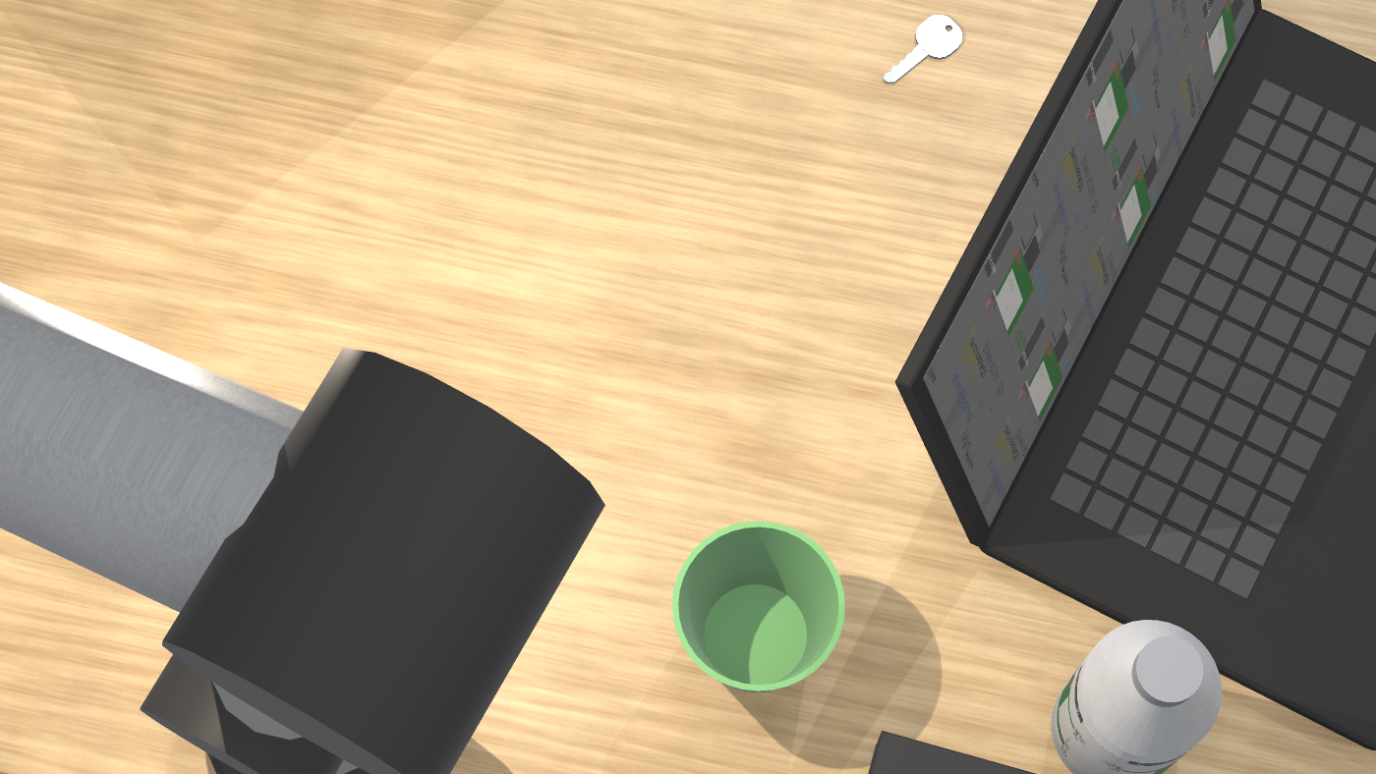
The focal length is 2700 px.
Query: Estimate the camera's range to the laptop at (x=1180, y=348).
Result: Around 1.41 metres
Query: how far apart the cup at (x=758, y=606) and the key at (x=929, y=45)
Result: Around 0.32 metres
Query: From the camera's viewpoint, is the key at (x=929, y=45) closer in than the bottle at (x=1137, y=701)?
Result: No
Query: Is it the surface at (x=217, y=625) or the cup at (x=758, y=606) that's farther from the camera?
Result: The cup at (x=758, y=606)
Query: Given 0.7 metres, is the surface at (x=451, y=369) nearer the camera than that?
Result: No
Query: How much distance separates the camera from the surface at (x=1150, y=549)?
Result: Around 1.38 metres
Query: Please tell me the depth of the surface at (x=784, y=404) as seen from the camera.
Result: Around 1.42 metres
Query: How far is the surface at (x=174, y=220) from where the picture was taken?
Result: Around 1.45 metres
